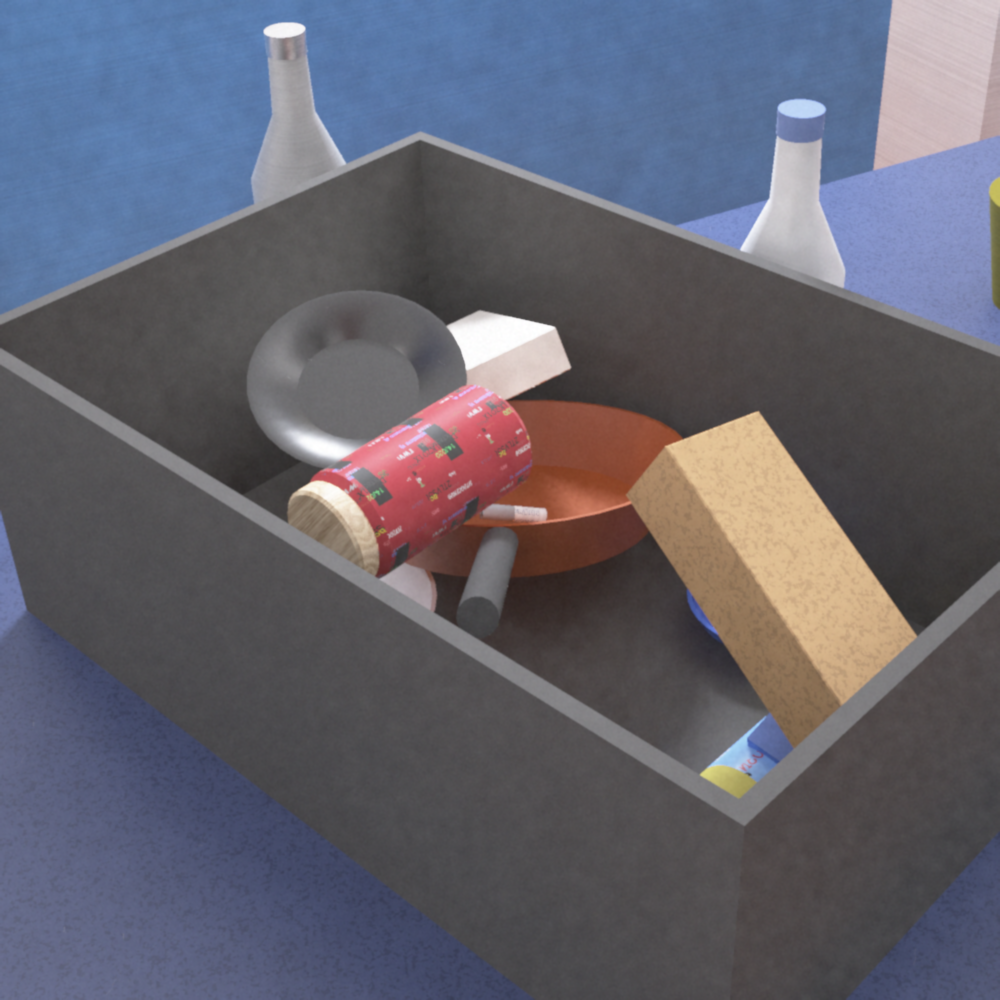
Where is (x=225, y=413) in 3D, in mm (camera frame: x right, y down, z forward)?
(-199, -63, 1174)

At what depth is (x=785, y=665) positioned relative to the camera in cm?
84.4

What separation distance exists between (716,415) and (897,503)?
0.146m

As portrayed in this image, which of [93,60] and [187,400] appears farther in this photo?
[93,60]

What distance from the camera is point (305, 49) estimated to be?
118.2cm

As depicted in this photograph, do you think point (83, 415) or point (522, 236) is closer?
point (83, 415)

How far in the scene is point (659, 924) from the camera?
2.395 ft

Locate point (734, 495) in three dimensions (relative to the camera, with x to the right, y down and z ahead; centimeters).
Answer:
(12.6, -0.2, 86.7)

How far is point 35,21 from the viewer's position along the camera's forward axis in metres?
1.383

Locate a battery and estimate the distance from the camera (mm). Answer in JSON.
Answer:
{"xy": [514, 514], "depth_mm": 1067}

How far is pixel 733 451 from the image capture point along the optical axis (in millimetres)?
884

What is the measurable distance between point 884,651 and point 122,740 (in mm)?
475

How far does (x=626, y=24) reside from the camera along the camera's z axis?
1.666 meters

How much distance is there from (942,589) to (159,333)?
0.549 metres

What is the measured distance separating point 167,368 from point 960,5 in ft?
5.960

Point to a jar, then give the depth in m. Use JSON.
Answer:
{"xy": [416, 481], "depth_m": 0.916}

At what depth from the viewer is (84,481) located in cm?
95.5

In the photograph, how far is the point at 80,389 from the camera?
3.506 ft

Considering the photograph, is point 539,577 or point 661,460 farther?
point 539,577
